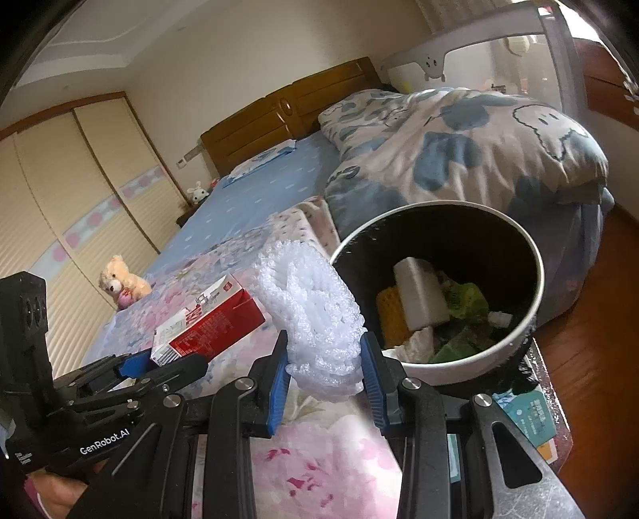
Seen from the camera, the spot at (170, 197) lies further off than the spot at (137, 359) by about 2.04 m.
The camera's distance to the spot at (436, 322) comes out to 0.24 m.
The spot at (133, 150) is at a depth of 1.69 m.
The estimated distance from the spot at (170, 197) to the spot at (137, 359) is 2.70 m.
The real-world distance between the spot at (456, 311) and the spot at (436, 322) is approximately 0.04 m.
